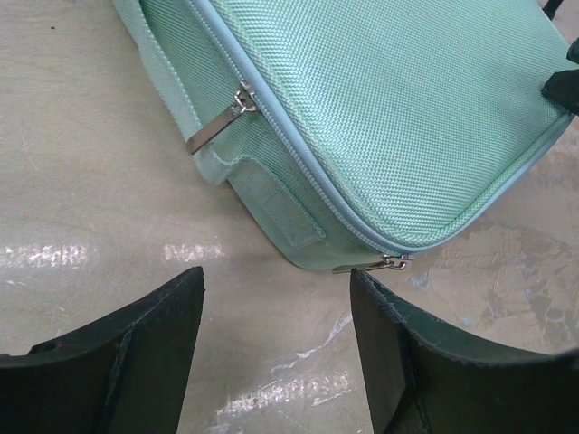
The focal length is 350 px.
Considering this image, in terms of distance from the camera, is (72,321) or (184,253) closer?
(72,321)

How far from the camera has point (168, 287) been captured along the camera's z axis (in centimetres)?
12.0

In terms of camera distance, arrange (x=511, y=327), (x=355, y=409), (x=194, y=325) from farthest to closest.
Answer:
(x=511, y=327), (x=355, y=409), (x=194, y=325)

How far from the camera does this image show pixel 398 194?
0.478ft

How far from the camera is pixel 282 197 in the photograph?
0.17 m

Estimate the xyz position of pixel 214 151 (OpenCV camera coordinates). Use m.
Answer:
(-0.038, -0.032, 0.166)

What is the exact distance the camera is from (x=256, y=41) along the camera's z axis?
0.14 m

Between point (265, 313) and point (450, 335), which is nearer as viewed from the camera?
point (450, 335)

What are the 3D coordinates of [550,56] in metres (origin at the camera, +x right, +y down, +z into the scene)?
(0.159, -0.102, 0.217)

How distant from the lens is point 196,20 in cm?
14.3

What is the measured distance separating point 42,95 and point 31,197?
2.32 inches

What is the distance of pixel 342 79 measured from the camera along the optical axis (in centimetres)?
15.0

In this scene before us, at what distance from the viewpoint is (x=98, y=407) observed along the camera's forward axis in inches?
2.67

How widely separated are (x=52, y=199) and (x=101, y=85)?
0.240 ft

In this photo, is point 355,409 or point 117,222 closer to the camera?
point 117,222

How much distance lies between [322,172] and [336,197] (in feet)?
0.04

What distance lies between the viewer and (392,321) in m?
0.09

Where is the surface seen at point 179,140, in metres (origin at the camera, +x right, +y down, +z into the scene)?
(-0.070, -0.048, 0.213)

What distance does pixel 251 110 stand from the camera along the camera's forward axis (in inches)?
5.62

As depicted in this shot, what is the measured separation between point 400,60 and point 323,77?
0.152 feet

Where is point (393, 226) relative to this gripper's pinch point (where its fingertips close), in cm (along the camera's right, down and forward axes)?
(4.7, -2.2, -0.8)

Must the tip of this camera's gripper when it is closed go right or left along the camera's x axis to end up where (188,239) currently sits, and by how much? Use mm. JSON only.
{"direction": "left", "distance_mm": 52}

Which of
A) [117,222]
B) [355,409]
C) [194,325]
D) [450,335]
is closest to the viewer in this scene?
[450,335]

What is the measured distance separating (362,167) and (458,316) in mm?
171

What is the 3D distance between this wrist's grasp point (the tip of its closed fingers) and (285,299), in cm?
6.7

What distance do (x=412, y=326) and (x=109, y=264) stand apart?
0.16 m

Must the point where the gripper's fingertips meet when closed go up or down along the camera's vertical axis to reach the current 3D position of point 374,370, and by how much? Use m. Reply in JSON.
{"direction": "down", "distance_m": 0.022}
